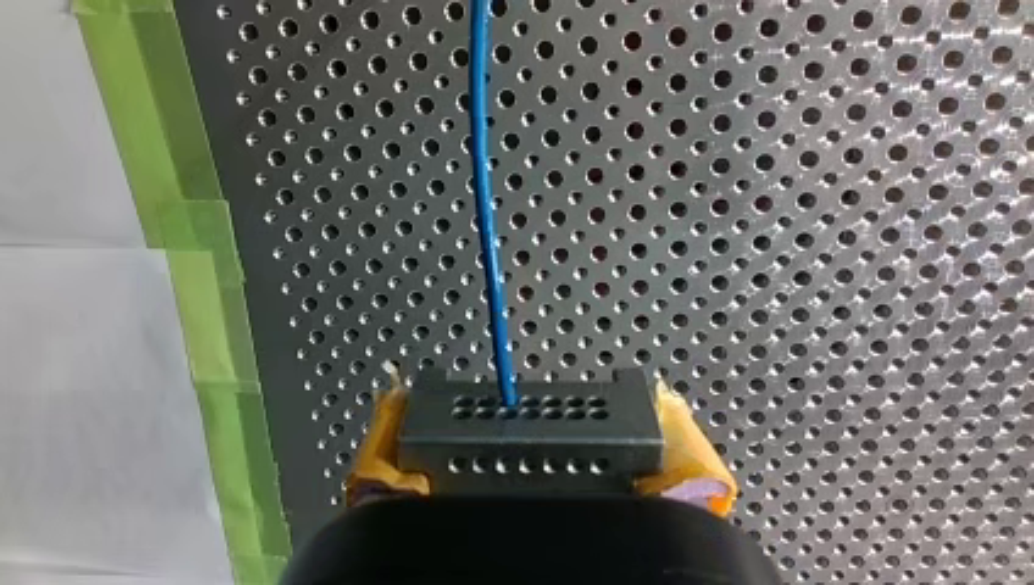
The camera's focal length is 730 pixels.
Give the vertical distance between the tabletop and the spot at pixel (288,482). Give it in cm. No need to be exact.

0 cm.

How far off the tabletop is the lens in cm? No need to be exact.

36 cm.

